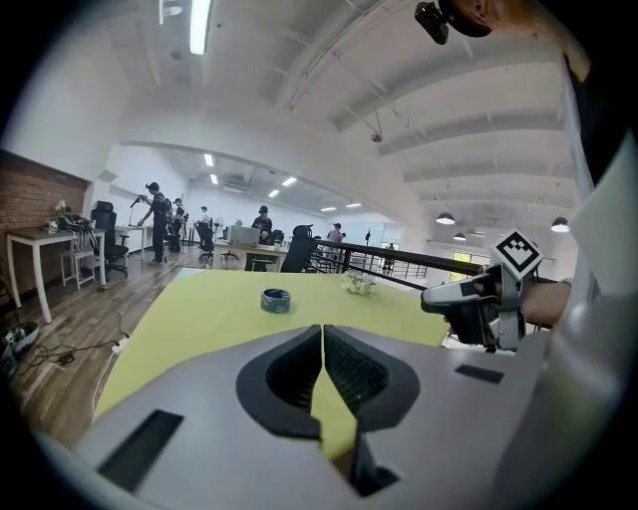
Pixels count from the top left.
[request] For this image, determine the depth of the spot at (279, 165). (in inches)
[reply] Maybe 94 inches.
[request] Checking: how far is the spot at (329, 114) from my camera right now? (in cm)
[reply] About 244 centimetres.
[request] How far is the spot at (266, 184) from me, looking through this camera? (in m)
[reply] 5.43 metres or so.
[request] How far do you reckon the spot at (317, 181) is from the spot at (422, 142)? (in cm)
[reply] Just about 256 centimetres.
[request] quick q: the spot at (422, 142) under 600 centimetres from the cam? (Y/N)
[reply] Y
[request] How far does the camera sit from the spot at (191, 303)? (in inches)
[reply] Around 13 inches.
